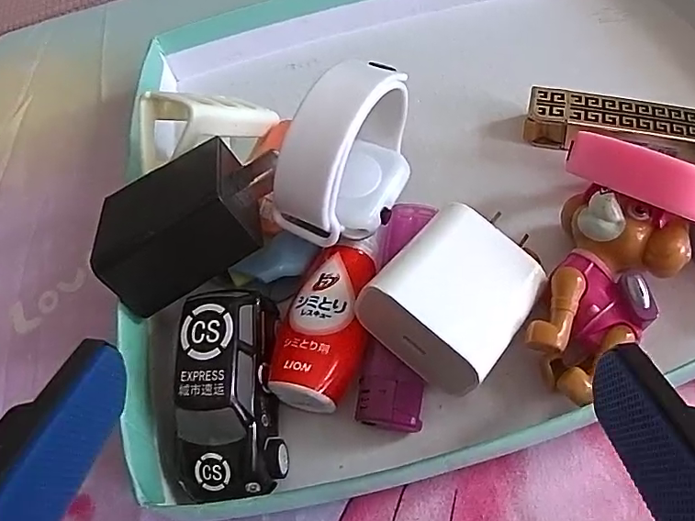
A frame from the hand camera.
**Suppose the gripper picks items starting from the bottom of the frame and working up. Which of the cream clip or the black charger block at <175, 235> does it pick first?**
The black charger block

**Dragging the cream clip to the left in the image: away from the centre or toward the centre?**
Away from the centre

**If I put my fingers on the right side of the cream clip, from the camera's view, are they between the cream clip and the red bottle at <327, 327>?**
Yes

